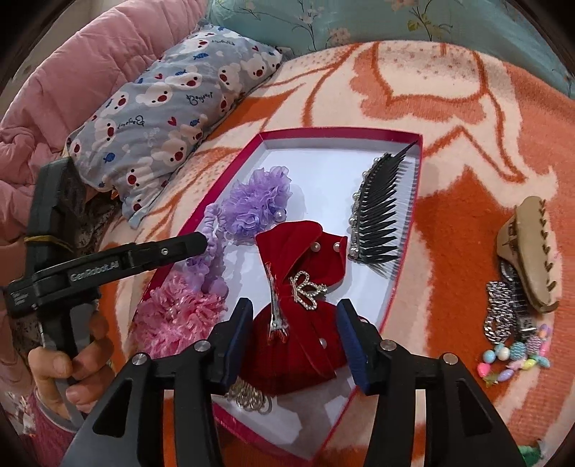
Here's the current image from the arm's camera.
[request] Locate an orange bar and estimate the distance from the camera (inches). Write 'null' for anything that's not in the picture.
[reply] null
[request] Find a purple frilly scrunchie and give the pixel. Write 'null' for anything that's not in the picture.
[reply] (255, 205)
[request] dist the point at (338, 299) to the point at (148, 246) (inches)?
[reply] 5.5
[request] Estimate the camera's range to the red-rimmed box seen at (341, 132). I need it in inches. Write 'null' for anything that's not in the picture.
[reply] 8.7
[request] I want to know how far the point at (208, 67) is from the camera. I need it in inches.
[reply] 12.9
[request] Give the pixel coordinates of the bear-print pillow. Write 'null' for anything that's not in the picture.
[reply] (162, 115)
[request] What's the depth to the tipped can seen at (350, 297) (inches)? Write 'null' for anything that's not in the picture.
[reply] null
